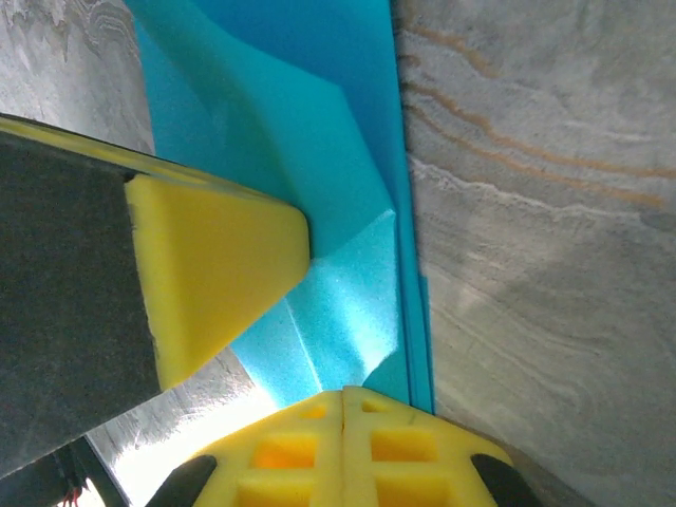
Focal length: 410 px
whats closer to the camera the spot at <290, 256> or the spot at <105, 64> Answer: spot at <290, 256>
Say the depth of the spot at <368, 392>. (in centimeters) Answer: 8.7
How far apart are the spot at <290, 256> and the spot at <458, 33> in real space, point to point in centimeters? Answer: 5.0
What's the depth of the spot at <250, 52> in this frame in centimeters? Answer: 9.0
